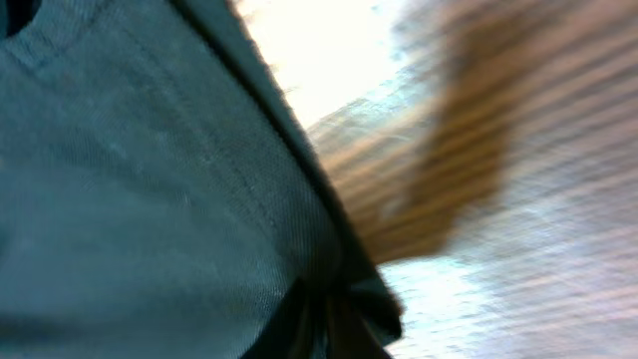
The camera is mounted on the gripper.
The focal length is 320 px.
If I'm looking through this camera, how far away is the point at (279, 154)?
9.0 centimetres
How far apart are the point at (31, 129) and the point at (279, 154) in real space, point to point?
8.9 centimetres
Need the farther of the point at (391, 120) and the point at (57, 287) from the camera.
the point at (57, 287)
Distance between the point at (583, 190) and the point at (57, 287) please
19.5 centimetres
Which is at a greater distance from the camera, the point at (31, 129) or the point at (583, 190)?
the point at (31, 129)
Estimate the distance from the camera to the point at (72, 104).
10.0 centimetres
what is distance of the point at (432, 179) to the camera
8.1 centimetres
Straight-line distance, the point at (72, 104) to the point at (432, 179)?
11.0 centimetres
